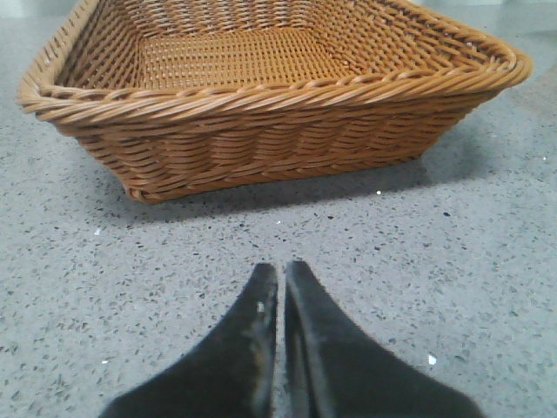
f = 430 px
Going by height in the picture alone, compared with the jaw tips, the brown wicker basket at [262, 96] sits higher.
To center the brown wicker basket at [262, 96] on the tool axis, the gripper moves 0.5 centimeters to the left and 4.7 centimeters up.
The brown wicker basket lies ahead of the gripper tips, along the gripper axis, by 8.0 centimeters.
